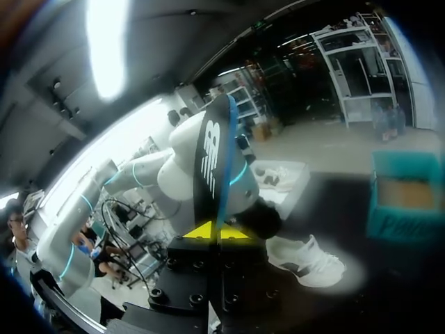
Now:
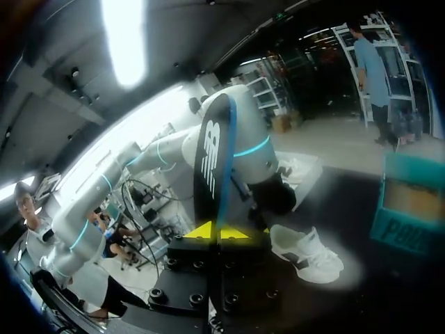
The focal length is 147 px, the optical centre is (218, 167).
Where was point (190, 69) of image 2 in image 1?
[169, 81]
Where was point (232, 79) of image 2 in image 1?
[211, 90]
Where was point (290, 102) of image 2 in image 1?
[270, 110]
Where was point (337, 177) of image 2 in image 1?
[326, 181]
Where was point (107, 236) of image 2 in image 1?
[94, 255]
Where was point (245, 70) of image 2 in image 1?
[224, 80]
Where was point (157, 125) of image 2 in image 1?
[138, 139]
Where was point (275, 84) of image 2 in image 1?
[254, 93]
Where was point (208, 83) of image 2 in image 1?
[187, 95]
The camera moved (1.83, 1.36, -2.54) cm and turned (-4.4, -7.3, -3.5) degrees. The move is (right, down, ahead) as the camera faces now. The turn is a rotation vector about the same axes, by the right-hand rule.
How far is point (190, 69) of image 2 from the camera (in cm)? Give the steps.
Same point in image 1: (169, 81)
Lens distortion: too large to triangulate
Depth by eye ≈ 425.4 cm
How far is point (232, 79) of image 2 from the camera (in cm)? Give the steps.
Same point in image 1: (211, 90)
Lens distortion: too large to triangulate
Depth by eye ≈ 365.1 cm
